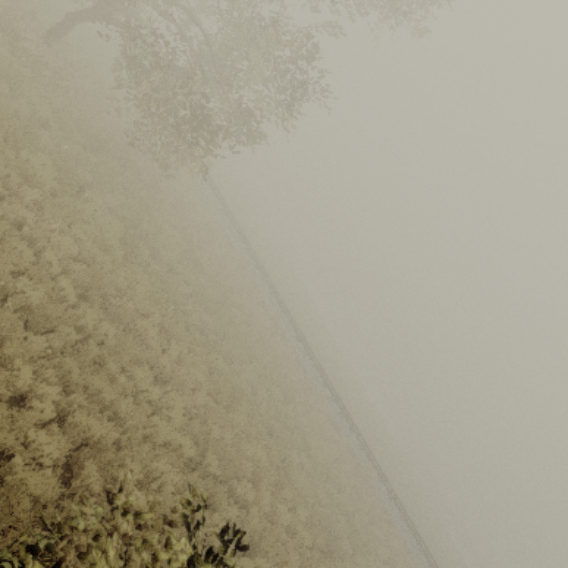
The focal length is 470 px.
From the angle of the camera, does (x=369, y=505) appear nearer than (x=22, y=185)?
No

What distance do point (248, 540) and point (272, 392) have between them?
8.25 m

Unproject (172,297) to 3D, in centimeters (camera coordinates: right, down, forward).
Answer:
(-334, 45, 1474)

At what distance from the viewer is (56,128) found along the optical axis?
13.9 meters

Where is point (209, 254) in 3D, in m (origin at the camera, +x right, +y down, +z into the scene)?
(-3.39, -1.30, 22.39)

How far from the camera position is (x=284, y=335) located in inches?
1064

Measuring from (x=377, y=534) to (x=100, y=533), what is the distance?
19.2 metres

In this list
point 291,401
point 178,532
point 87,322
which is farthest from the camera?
point 291,401

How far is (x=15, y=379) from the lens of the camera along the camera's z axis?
21.2 feet

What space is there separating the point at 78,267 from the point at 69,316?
63.2 inches

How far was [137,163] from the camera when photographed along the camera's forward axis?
64.6 ft

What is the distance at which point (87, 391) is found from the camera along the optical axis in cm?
838

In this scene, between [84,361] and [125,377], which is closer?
[84,361]

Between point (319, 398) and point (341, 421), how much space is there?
2185 millimetres

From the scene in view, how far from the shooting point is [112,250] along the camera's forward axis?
41.1ft

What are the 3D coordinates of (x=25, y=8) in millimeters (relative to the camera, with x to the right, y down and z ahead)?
(-9565, -10272, 19265)

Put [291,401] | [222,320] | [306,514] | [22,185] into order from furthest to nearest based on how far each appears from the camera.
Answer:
[291,401] → [222,320] → [306,514] → [22,185]

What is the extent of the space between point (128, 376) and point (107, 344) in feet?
2.87

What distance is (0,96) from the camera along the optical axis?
482 inches

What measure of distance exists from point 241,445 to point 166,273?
6071 millimetres

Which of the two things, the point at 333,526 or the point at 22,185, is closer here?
the point at 22,185
